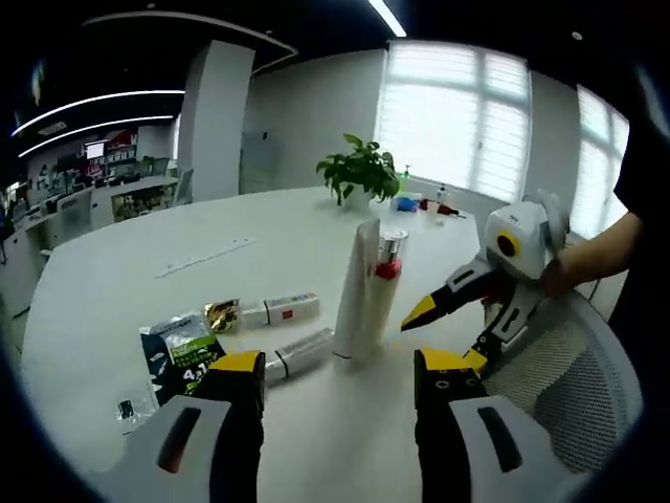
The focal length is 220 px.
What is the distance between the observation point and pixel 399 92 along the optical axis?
2063 millimetres

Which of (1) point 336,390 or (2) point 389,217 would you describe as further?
(2) point 389,217

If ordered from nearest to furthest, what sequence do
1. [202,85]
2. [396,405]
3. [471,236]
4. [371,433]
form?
[371,433] → [396,405] → [471,236] → [202,85]

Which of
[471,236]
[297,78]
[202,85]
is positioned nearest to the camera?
[471,236]

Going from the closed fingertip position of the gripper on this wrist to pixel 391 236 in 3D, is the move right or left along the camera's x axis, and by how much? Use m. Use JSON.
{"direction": "right", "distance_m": 0.057}

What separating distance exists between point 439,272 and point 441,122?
2.206 meters

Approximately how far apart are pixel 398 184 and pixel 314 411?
1070 millimetres

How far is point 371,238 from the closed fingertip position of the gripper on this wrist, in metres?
0.089

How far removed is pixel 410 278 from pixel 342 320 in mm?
325

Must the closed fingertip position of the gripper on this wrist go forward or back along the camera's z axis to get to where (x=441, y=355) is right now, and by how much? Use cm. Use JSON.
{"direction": "back", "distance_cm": 2.8}

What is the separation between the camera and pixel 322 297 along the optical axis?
39.3 cm

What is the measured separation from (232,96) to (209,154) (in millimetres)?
888

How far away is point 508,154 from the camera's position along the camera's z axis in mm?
1642

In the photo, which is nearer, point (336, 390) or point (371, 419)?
point (371, 419)

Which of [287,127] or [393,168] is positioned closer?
[393,168]

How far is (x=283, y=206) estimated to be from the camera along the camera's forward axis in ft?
3.155

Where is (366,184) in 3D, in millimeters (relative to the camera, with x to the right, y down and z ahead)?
(121, -287, 935)

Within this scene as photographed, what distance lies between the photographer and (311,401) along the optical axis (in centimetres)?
20.3

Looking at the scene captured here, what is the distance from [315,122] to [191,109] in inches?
70.88

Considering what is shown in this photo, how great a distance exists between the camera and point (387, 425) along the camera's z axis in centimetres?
17.9

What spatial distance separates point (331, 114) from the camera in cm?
254.8

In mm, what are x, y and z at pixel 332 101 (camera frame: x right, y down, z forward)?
(-92, -2005, 2483)

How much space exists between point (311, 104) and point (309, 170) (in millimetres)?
1008

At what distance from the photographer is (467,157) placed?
1.909 meters

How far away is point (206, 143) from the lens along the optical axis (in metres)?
2.275

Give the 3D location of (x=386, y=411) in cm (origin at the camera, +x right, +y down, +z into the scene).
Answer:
(5.4, 18.1, 19.7)

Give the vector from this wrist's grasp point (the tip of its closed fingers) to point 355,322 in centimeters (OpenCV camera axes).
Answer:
(1.9, 2.0, 8.7)
